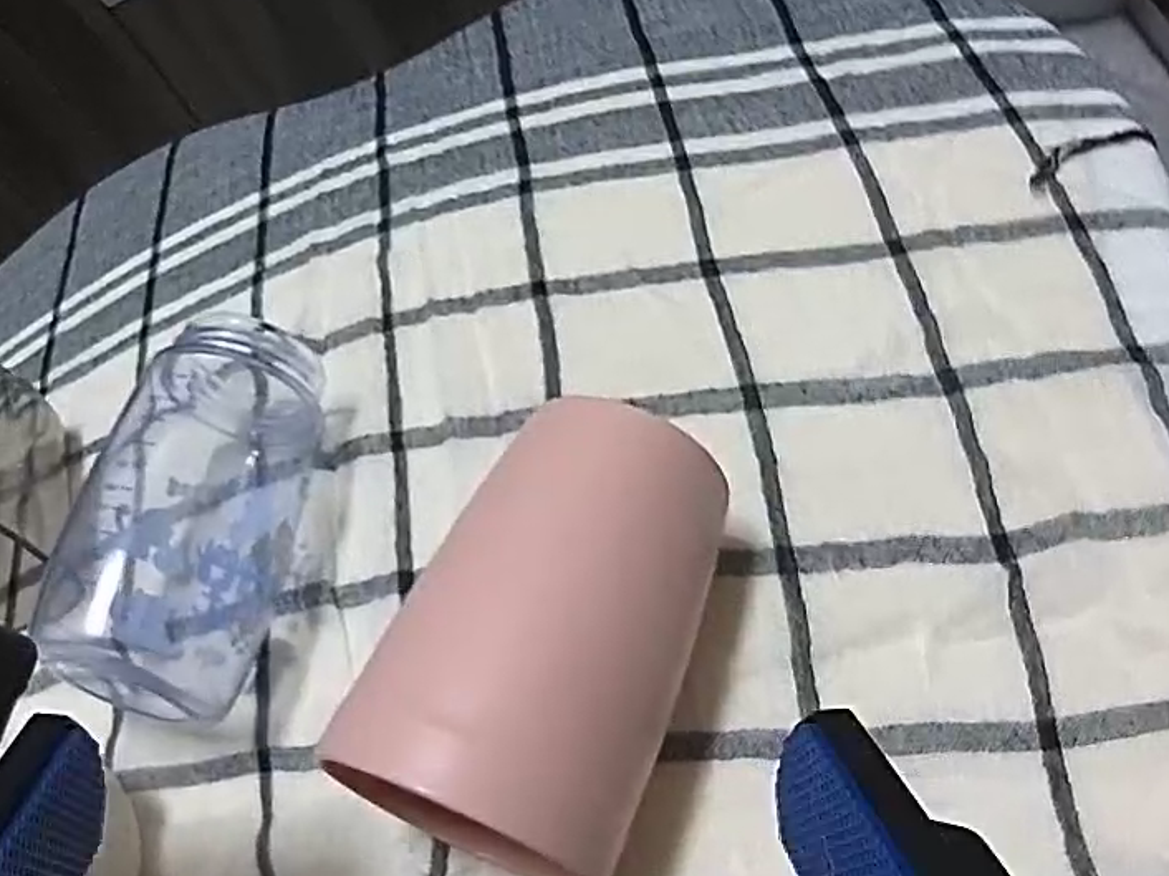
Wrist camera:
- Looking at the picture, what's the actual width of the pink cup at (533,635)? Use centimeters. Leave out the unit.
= 6.5
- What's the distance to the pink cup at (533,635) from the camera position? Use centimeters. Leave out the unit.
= 21.3
